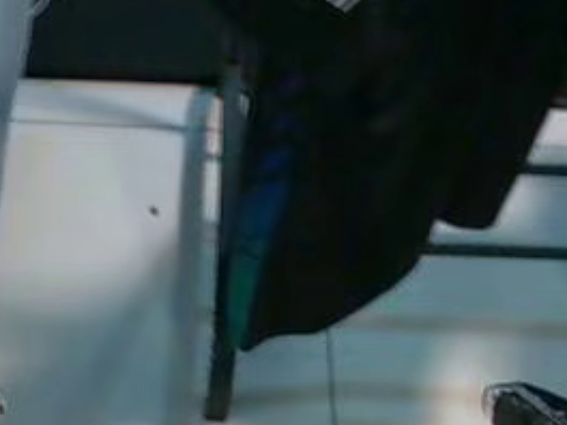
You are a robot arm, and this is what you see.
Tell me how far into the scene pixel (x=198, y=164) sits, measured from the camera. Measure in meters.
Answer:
1.164 meters
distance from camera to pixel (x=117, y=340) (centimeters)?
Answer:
97.2 centimeters
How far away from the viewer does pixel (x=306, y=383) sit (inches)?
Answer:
37.9 inches
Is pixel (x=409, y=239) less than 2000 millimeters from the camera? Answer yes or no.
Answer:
yes
